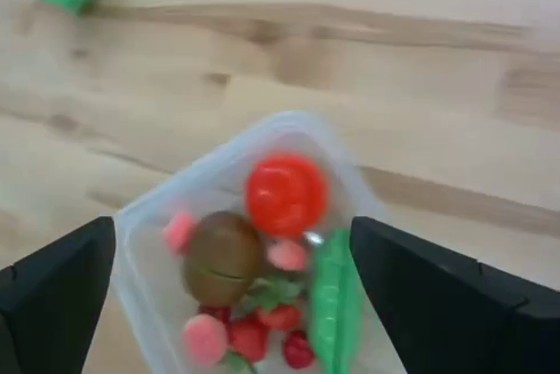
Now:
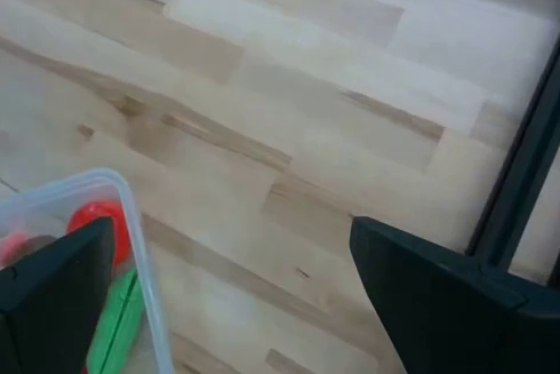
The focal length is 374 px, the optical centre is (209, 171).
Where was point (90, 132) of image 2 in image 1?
[224, 78]
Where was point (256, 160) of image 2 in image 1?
[467, 47]
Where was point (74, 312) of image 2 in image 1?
on the gripper
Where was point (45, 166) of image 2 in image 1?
[183, 134]
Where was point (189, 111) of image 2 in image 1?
[346, 12]
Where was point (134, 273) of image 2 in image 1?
[343, 233]
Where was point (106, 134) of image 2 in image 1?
[245, 75]
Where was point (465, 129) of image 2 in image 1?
out of view
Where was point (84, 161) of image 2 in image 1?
[227, 116]
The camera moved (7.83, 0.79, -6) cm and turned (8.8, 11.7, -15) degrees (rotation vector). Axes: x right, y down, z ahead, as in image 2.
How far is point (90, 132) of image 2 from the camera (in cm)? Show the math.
Same point in image 1: (224, 78)
Lens distortion: small
Without the rotation = (224, 78) rotated by (-8.8, -11.7, 15) degrees = (164, 133)
Parallax in x = 164 - 90 = 74 px
Pixels from centre = 164 - 209 = -45 px
Depth = (focal length * move right - pixels from centre * move ahead) / parallax = (374 * 7.83 - (-45) * (-6)) / 74 = (2928.42 - 270) / 74 = 2658.42 / 74 = 35.9 cm
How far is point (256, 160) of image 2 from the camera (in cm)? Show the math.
Same point in image 1: (467, 47)
Lens distortion: small
Without the rotation = (467, 47) rotated by (-8.8, -11.7, 15) degrees = (376, 169)
Parallax in x = 376 - 256 = 120 px
Pixels from centre = 376 - 209 = 167 px
Depth = (focal length * move right - pixels from centre * move ahead) / parallax = (374 * 7.83 - 167 * (-6)) / 120 = (2928.42 - (-1002)) / 120 = 3930.42 / 120 = 32.8 cm
